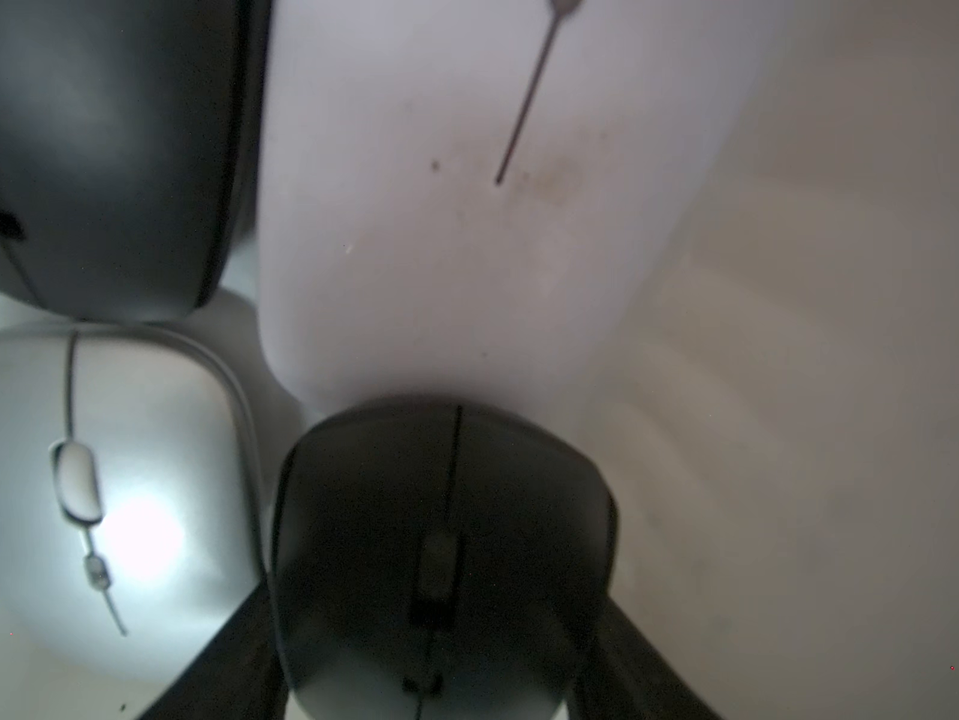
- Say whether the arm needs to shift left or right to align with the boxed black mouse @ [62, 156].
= left
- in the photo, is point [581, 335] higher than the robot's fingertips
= yes
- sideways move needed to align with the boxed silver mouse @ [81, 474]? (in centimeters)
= left: 5.9
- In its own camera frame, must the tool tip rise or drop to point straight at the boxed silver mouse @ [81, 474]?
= up
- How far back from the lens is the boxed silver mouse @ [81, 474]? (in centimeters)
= 6.8
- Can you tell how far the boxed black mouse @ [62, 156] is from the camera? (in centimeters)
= 4.9
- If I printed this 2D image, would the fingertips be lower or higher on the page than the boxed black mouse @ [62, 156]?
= lower
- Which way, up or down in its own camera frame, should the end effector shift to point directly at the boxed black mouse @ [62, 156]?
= up
